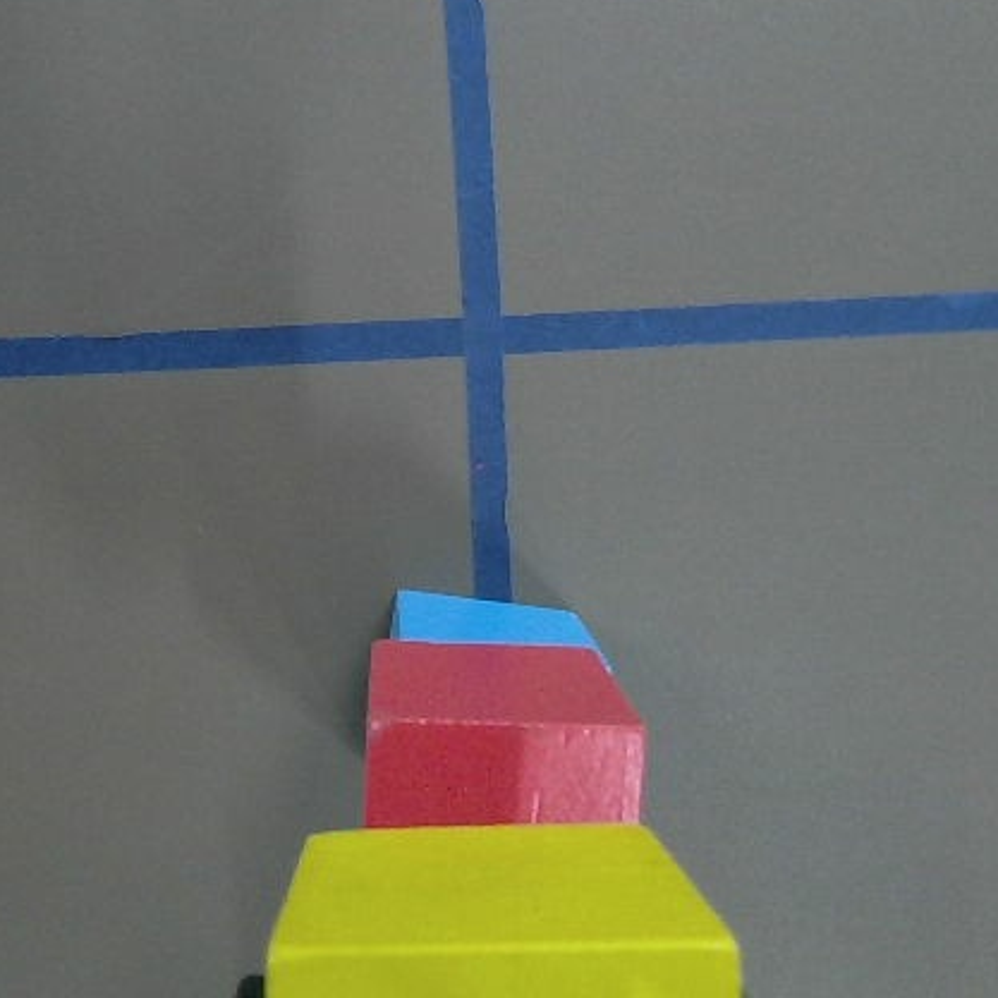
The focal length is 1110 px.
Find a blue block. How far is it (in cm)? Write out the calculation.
Location: (427, 616)
Edges: (396, 612), (595, 640)
Size in pixels = √((595 - 396)² + (640 - 612)²) = 201 px
Actual size ≈ 4.9 cm
Depth = focal length × actual size / size in pixels = 1110 × 4.9 / 201 = 27.1 cm
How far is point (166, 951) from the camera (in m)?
0.30
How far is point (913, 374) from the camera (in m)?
0.29
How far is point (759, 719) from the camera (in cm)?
29.7
